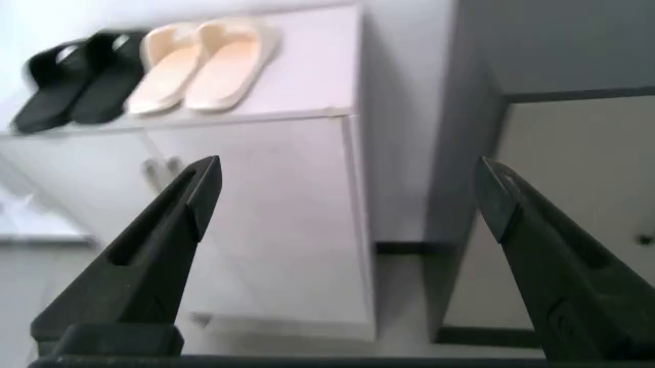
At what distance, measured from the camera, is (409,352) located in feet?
2.689

